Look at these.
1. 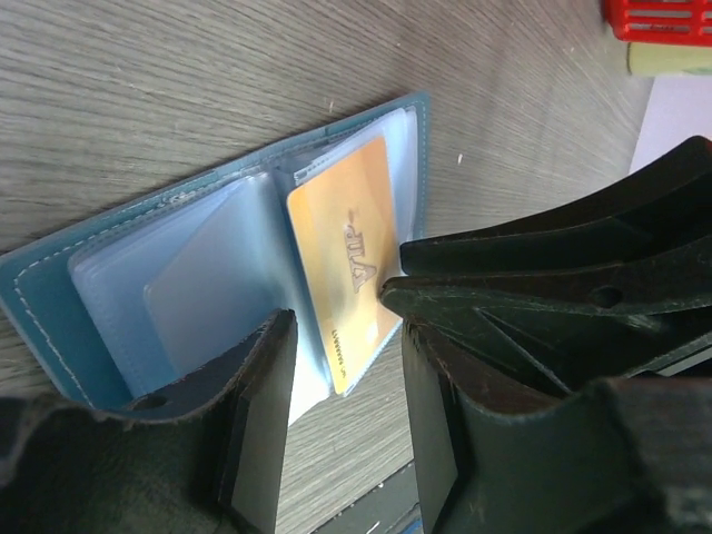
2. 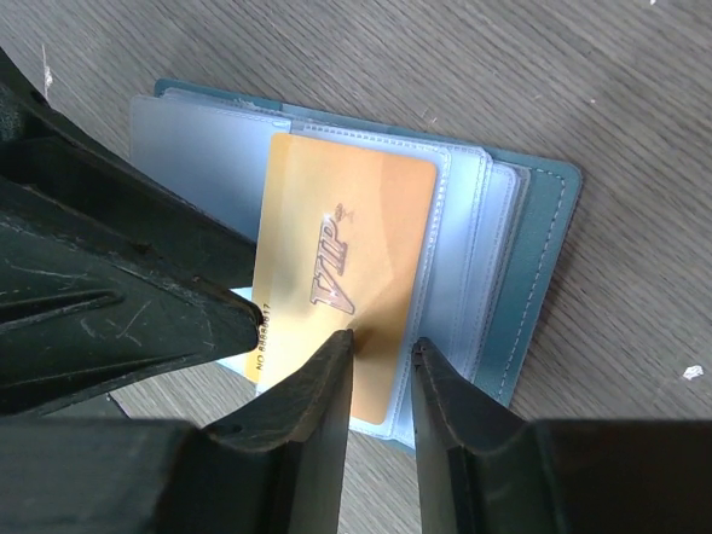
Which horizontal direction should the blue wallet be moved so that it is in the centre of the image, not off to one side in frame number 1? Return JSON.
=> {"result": "right"}
